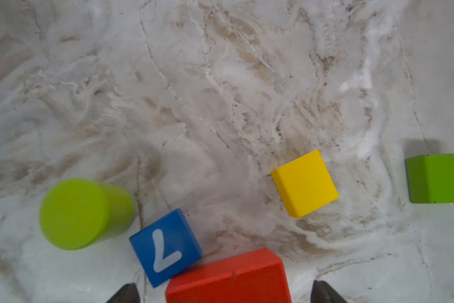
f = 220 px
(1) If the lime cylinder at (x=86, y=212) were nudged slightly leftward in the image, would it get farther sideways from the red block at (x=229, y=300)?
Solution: yes
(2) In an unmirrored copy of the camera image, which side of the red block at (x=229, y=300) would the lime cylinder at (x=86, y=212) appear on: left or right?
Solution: left
